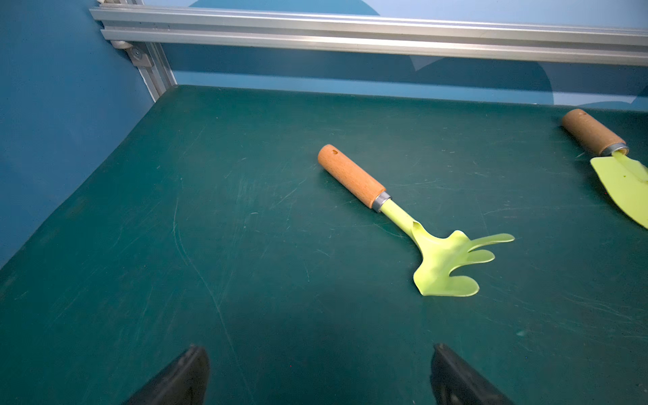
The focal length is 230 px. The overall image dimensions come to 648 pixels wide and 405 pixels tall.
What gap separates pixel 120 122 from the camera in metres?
0.305

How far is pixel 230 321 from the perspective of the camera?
6.06 inches

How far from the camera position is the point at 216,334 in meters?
0.150

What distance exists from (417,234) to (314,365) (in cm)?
11.7

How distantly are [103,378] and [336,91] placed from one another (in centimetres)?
38.9

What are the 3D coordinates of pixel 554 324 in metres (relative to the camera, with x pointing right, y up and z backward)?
(0.162, -0.069, -0.156)

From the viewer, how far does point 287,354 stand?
143 millimetres

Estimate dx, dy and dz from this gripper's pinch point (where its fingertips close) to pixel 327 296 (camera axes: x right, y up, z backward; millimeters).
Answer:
(5, -4, -69)

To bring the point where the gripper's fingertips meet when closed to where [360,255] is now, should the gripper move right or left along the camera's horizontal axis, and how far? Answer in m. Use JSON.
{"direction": "right", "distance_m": 0.033}

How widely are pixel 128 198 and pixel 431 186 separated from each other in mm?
298

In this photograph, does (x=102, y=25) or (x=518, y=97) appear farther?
(x=518, y=97)

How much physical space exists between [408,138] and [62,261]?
0.350 meters

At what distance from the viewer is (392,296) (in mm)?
165

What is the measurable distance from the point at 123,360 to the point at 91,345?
0.026 metres

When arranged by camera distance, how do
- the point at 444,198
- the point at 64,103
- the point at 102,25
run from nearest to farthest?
the point at 444,198 → the point at 64,103 → the point at 102,25

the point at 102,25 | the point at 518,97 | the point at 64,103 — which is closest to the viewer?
the point at 64,103

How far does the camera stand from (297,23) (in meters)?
0.277

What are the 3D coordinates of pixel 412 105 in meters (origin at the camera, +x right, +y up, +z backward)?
(0.132, 0.148, -0.323)

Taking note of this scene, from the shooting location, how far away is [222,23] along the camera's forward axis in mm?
275

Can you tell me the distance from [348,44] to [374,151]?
14.5 centimetres

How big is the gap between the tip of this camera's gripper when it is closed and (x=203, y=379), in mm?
48

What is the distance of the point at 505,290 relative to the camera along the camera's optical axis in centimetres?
16.9

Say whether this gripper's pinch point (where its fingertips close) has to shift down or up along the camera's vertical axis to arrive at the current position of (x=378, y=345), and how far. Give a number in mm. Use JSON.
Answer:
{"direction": "down", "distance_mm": 27}

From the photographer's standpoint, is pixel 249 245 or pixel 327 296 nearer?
pixel 327 296

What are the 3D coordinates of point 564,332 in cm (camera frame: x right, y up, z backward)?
(16.6, -7.3, -15.3)

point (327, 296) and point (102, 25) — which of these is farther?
point (102, 25)

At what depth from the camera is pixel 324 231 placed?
0.197 meters
